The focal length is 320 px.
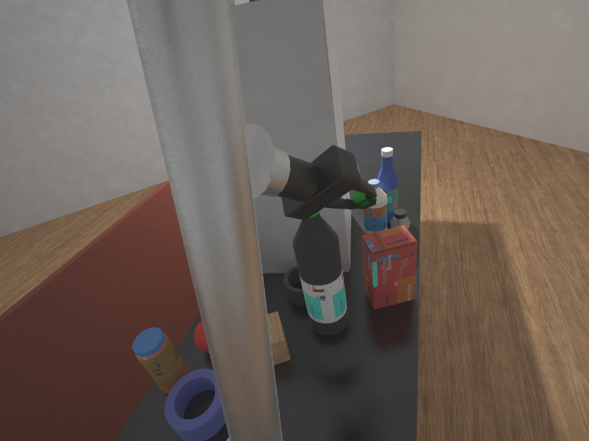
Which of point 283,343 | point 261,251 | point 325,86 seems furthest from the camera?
point 261,251

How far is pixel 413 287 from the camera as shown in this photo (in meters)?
0.72

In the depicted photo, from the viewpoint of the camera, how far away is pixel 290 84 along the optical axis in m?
0.60

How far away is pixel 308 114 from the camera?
0.62m

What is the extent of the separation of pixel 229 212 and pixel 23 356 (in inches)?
31.72

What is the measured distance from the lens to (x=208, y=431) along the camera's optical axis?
56.5cm

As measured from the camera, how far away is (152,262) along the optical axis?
1.07 m

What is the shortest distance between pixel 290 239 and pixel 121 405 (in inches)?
29.13

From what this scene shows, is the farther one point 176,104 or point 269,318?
point 269,318

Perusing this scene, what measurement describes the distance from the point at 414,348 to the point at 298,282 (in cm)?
32.1

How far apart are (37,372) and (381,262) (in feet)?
2.71

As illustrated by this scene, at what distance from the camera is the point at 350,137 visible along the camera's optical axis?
63.77 inches

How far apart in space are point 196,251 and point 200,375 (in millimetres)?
490

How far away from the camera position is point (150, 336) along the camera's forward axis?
0.60 meters

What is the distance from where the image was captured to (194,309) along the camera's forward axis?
1.29 m

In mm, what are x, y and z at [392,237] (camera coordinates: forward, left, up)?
(670, -204, -34)

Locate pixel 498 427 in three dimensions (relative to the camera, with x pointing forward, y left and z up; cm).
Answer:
(116.2, -73.6, -74.7)

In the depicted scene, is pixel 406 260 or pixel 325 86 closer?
pixel 325 86

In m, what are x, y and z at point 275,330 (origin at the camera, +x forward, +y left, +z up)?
(0.654, 0.038, -0.223)

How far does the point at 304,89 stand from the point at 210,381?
1.922ft

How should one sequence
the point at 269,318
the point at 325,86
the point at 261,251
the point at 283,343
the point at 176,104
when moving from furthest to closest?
the point at 261,251, the point at 269,318, the point at 283,343, the point at 325,86, the point at 176,104

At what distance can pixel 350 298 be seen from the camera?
0.78 metres
